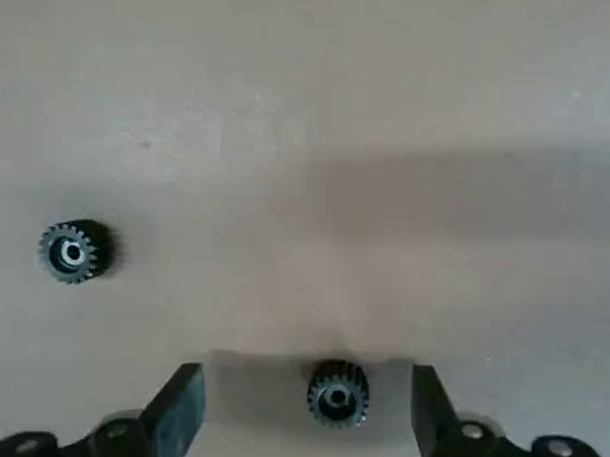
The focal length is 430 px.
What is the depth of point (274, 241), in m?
0.15
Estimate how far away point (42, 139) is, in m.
0.15
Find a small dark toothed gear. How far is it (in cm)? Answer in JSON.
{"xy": [338, 389], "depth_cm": 15.1}
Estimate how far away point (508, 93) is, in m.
0.14
